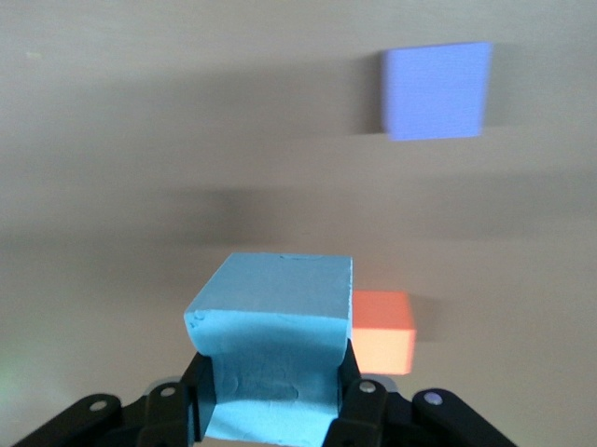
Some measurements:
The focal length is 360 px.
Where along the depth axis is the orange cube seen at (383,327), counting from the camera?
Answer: around 35.1 cm
